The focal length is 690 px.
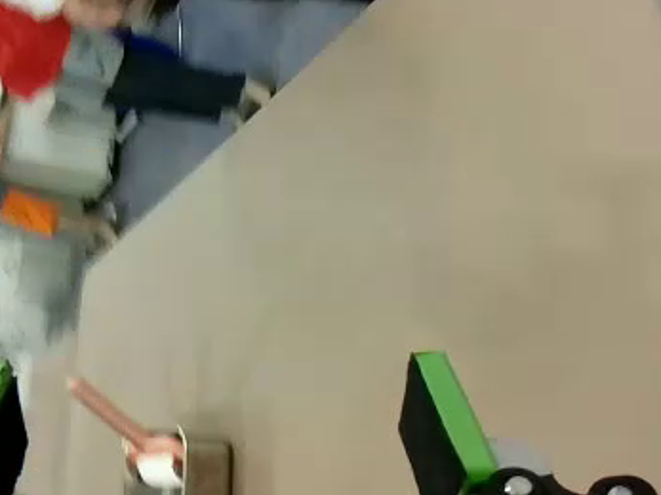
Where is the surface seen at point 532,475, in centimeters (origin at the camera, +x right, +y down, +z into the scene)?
(3.3, 3.6, 10.3)

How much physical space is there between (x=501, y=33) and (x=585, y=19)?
0.249 ft

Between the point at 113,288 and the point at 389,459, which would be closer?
the point at 389,459

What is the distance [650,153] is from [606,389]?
0.423 ft

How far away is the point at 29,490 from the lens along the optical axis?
6.755ft

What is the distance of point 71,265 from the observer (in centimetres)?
522.3

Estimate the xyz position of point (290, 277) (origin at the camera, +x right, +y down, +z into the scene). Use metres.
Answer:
(-0.037, 0.028, 0.646)

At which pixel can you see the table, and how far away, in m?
(433, 200), 0.500 m

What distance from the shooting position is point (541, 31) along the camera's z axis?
43.2 cm

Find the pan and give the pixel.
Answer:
(180,490)

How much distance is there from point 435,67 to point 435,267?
0.517 ft

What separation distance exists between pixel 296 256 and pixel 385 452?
22.3cm

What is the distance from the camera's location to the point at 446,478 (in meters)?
0.114

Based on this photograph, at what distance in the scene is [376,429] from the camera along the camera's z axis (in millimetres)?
503

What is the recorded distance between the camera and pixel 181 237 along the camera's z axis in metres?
0.890

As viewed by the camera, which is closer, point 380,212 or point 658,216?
point 658,216

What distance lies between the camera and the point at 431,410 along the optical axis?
12.4cm

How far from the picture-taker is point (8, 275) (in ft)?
16.353

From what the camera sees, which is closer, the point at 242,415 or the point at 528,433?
the point at 528,433
